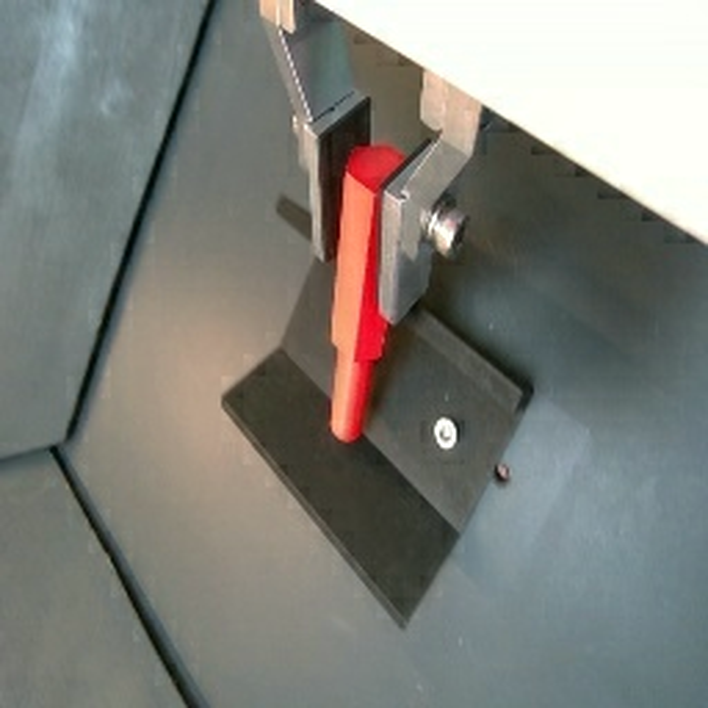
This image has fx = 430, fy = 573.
[request] What's the depth of the spot at pixel x=89, y=626 in this frame?
[reply] Approx. 285 millimeters
[request] How far away does the spot at pixel x=518, y=305 sit from the point where this was shot?
[reply] Approx. 190 millimeters
[request] Kindly provide the distance between the spot at pixel x=504, y=123 and the spot at pixel x=529, y=640.
[reply] Approx. 171 millimeters
[request] Which is the more distant of the spot at pixel x=349, y=405 and the spot at pixel x=407, y=178?
[reply] The spot at pixel x=349, y=405
[request] How far apart, point to point, are the spot at pixel x=407, y=178 and the spot at pixel x=623, y=327?
[reply] Approx. 113 millimeters
